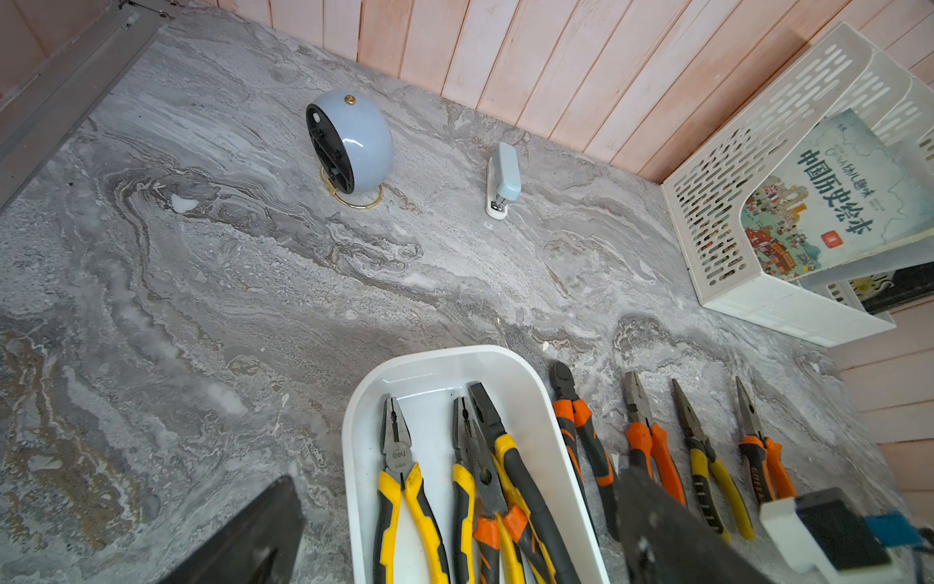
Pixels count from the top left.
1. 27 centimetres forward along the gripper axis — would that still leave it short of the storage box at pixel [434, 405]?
Nope
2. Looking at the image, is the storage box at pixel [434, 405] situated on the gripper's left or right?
left
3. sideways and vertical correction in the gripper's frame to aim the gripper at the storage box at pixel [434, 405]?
2.2 centimetres to the left, then 12.4 centimetres down
